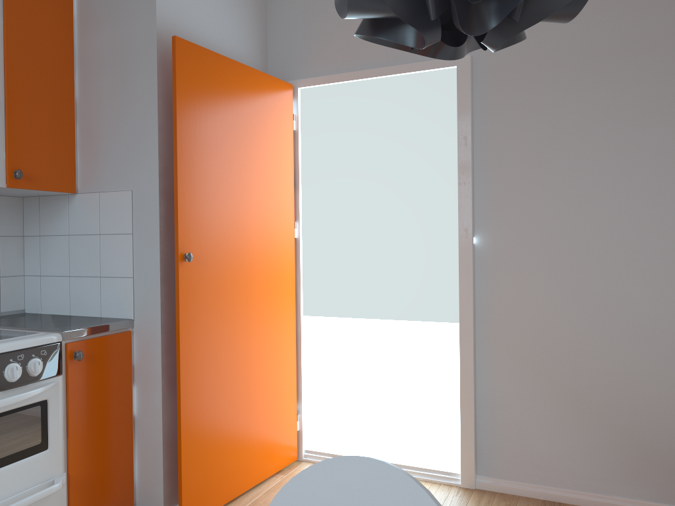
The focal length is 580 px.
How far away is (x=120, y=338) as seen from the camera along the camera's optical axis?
2423mm

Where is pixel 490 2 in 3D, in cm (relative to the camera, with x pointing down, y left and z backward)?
(-13, -9, -32)

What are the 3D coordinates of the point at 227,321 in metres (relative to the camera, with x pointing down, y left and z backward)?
(0.34, 0.42, -2.63)

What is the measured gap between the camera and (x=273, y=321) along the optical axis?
2954mm

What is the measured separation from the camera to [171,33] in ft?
8.23

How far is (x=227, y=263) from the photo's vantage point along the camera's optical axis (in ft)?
8.66

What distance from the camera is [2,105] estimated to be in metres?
2.30

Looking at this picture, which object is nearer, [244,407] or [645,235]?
[645,235]

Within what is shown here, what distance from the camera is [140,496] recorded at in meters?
2.49

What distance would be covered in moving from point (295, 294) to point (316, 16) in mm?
1494

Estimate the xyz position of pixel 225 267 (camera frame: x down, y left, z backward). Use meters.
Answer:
(0.10, 0.42, -2.63)

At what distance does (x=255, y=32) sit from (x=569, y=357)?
2264 millimetres

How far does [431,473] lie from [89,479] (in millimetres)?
1581

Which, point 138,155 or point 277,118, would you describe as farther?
point 277,118

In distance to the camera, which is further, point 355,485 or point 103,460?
point 103,460

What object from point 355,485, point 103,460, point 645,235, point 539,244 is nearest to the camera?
point 355,485

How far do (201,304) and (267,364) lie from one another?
0.60 metres

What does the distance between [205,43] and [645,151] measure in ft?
6.59

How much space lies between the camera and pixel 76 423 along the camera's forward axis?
221cm

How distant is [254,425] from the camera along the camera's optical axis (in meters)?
2.80

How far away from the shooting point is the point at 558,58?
2.62 metres

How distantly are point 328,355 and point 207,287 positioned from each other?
30.7ft

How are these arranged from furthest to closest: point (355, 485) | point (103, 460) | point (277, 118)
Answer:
point (277, 118), point (103, 460), point (355, 485)
